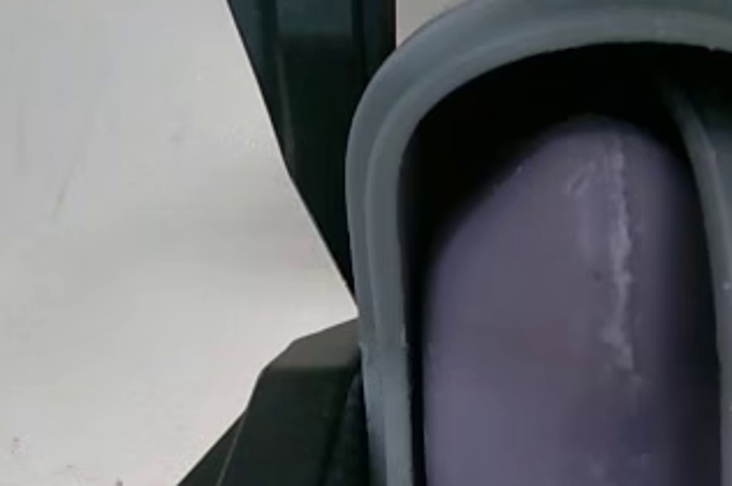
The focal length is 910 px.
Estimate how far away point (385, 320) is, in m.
0.066
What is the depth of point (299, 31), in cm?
7.1
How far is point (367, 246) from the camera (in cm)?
6.6
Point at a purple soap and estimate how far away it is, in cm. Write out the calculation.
Position in the image: (568, 350)
Endpoints: (425, 415), (717, 407)
Span in the image = sqrt((717 - 425)^2 + (415 - 407)^2) = 292 px
Physical span ≈ 2.0 cm
Depth = focal length * physical span / span in the image = 910 * 2.0 / 292 = 6.2 cm
